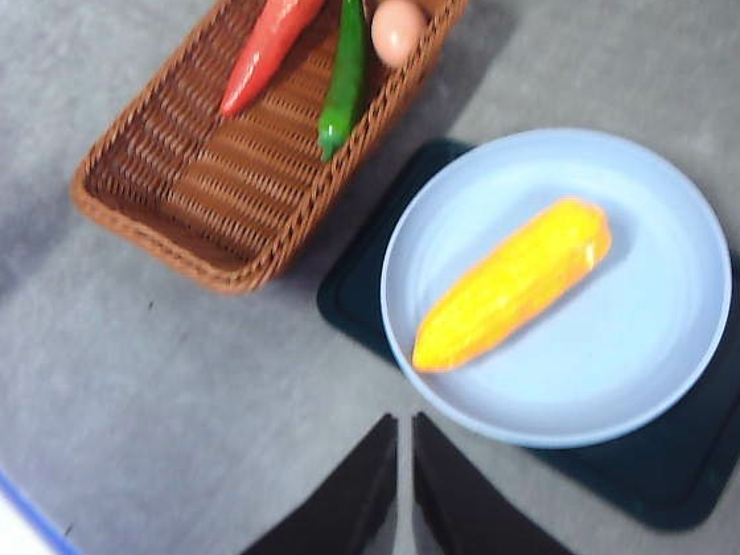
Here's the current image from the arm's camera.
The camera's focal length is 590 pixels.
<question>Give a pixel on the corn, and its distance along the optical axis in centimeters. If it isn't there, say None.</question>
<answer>(513,283), 33.2 centimetres</answer>
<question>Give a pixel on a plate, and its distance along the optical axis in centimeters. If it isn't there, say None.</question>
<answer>(656,370), 32.6 centimetres</answer>
